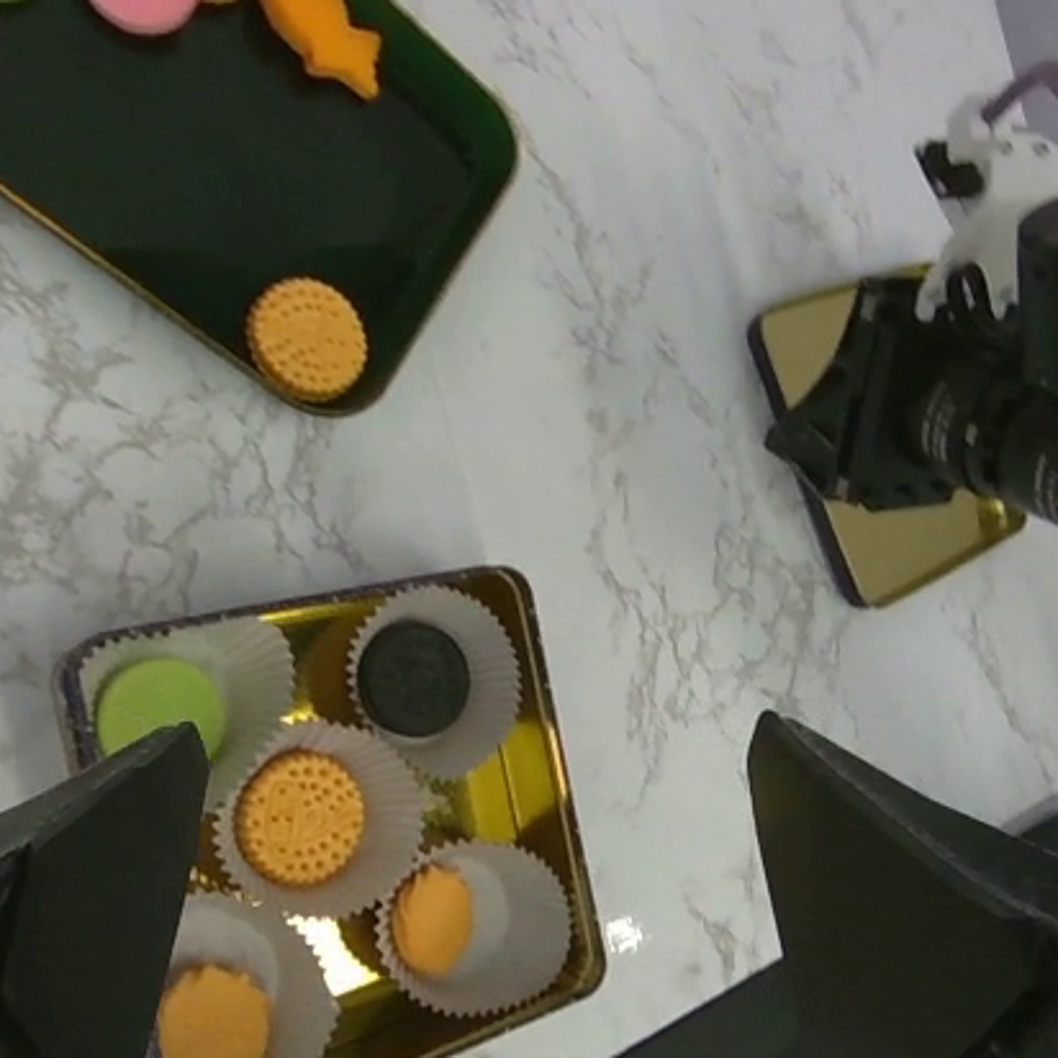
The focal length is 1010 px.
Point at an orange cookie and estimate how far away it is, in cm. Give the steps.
Pixel: (299, 820)
Opposite edges: (252, 866), (349, 770)
Size in pixels = √((349 - 252)² + (866 - 770)²) = 136 px
Physical size ≈ 4.9 cm
Distance from the camera = focal length × physical size / size in pixels = 1010 × 4.9 / 136 = 36.4 cm
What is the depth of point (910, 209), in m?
0.621
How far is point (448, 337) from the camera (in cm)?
44.8
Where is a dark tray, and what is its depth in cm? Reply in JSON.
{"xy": [214, 173], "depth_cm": 40.0}
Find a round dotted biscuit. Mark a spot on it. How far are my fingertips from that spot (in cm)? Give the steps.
Where the fingertips would meet: pixel (470, 746), depth ≈ 14.9 cm
Round dotted biscuit: pixel (304, 327), depth ≈ 39.8 cm
Forward = object depth - fingertip depth = 39.8 - 14.9 = 24.9 cm
Right of the fingertips ≈ -6.9 cm
Down from the fingertips ≈ -13.5 cm
Distance = √(forward² + right² + down²) = √(24.9² + (-6.9)² + (-13.5)²) = 29.2 cm
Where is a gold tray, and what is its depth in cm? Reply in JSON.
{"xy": [514, 797], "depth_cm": 41.3}
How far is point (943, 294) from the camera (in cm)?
40.4
